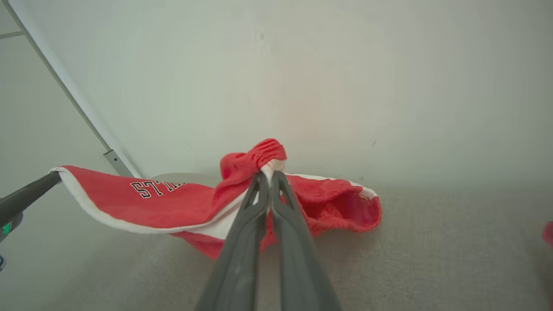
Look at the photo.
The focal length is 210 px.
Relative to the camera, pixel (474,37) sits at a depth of 10.2 in.
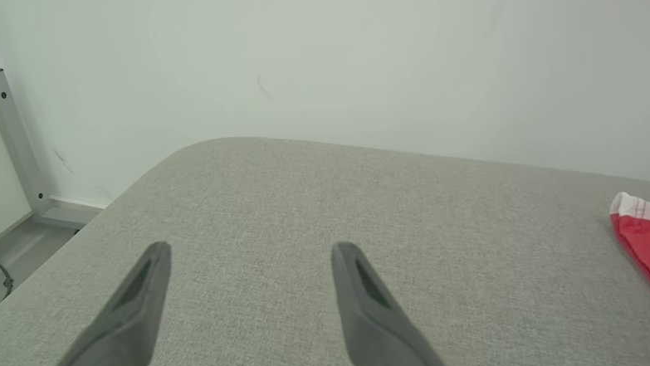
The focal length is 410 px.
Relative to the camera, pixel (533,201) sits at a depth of 15.2 in.
